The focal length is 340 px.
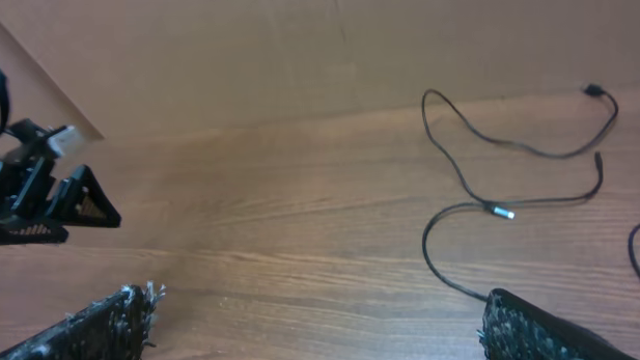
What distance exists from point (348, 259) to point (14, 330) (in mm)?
639

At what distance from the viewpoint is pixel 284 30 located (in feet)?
2.218

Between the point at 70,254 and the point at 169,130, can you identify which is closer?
the point at 70,254

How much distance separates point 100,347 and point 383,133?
67.2 cm

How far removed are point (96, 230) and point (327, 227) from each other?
1.789ft

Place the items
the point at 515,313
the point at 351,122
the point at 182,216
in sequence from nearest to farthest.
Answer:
the point at 515,313
the point at 182,216
the point at 351,122

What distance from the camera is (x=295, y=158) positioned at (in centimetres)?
73.1

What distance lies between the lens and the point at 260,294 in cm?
52.9

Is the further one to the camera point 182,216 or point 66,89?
point 66,89

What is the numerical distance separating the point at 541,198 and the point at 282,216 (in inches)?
16.78

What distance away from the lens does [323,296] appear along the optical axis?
49.8 centimetres

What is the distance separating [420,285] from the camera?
1.534 feet

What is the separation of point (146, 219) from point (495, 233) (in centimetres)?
67.7

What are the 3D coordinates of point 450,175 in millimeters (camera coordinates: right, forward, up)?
(227, 583, 7)

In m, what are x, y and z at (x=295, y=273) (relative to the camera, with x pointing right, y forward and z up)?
(-0.040, 0.538, -0.149)

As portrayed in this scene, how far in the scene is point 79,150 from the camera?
1054 mm

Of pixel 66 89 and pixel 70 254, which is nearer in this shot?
pixel 70 254

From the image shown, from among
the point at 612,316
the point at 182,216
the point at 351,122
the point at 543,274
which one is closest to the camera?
the point at 612,316

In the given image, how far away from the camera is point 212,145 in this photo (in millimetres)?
858

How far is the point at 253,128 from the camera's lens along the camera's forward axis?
85.7 cm

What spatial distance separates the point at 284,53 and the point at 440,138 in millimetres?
366

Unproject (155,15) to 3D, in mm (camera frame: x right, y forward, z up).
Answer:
(-349, 709, 349)

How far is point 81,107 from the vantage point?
97.1 cm
